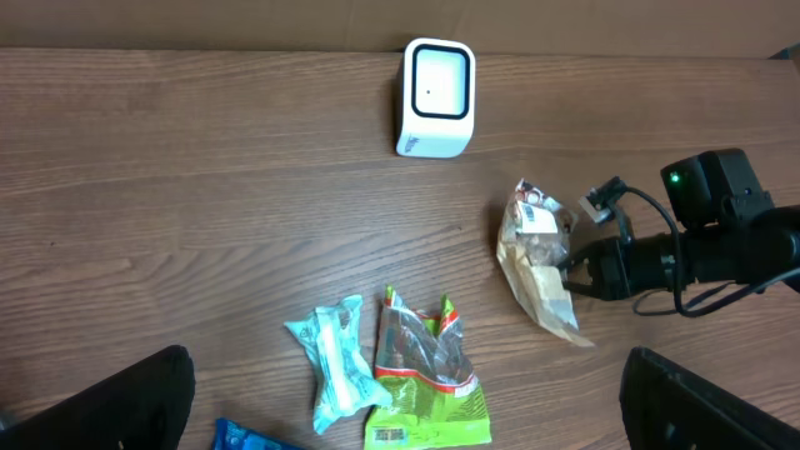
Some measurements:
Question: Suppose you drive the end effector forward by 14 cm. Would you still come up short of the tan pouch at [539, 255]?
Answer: Yep.

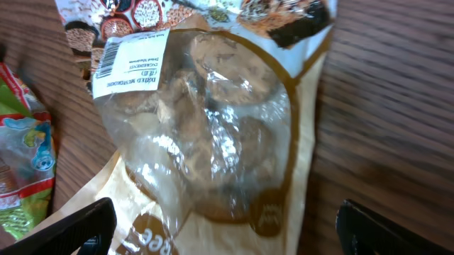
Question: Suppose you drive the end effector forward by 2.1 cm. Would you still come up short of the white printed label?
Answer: Yep.

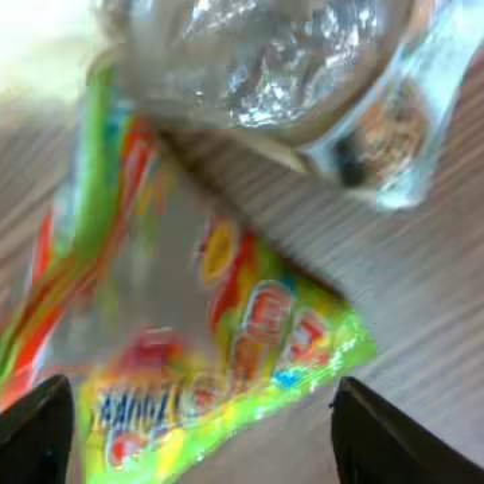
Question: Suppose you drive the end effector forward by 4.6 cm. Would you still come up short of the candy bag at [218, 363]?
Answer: Yep.

